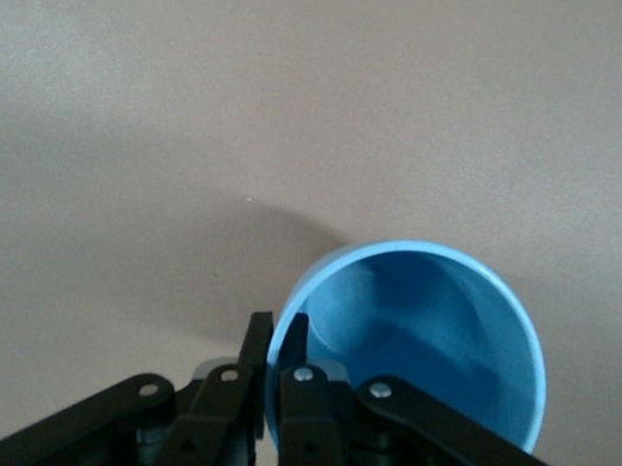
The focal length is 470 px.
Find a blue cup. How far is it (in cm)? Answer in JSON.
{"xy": [414, 310], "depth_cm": 20.2}
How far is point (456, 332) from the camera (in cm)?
17.7
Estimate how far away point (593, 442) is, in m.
0.24
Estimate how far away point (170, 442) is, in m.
0.09
